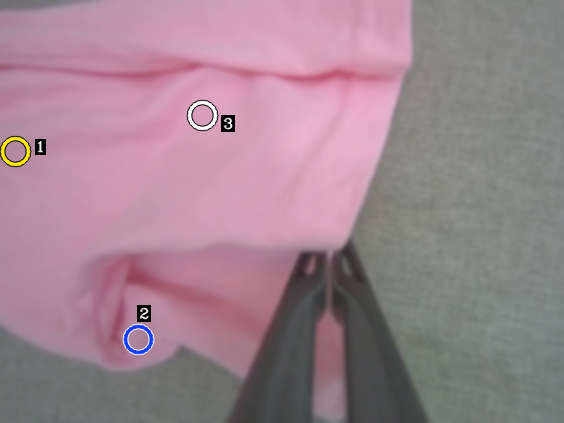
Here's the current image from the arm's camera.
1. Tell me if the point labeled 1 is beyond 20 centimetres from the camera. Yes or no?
No
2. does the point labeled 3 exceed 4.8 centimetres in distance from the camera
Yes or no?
Yes
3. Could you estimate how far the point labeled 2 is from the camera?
11.1 centimetres
